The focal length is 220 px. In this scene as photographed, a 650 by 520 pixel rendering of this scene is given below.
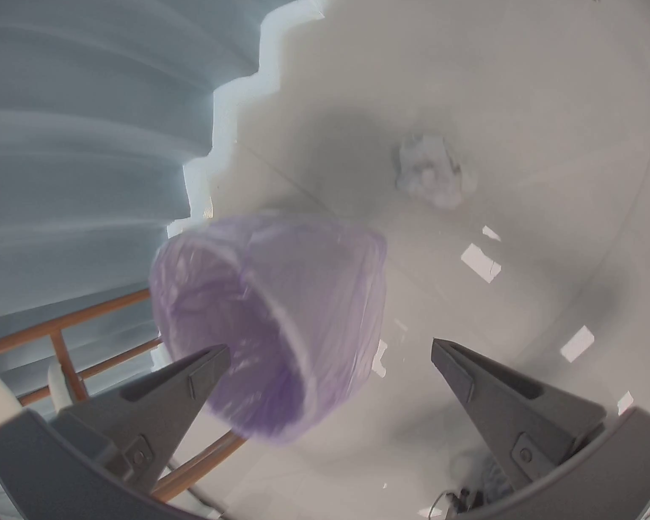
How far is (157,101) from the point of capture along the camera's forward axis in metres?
0.27

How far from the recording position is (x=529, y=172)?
0.22m

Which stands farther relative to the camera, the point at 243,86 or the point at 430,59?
the point at 243,86

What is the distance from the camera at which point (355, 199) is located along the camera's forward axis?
1.097 feet

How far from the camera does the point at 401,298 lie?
33.9 cm

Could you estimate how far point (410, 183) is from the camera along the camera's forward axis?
27.3 centimetres

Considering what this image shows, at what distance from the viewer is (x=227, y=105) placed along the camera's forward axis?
0.40m

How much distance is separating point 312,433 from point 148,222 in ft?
2.22

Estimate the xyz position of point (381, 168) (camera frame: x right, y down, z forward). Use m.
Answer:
(0.084, -0.137, 0.306)

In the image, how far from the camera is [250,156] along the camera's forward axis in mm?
402

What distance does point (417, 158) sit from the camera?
23.6cm

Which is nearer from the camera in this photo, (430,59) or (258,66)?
(430,59)

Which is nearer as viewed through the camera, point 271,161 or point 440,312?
point 440,312

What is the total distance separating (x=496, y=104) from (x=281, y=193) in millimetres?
381

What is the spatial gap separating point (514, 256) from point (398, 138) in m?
0.24

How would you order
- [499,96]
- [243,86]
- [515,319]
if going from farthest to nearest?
[243,86]
[515,319]
[499,96]

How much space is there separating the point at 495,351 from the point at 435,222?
0.24 meters

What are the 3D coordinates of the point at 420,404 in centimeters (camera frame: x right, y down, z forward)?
(18.0, 28.3, 36.4)

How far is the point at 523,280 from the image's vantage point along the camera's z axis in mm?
251

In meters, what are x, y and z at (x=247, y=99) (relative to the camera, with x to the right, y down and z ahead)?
(-0.166, -0.333, 0.377)

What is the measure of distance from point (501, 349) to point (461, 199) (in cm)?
25.2

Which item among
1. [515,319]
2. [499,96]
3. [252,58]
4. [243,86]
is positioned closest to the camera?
[499,96]

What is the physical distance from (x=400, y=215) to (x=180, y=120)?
437mm
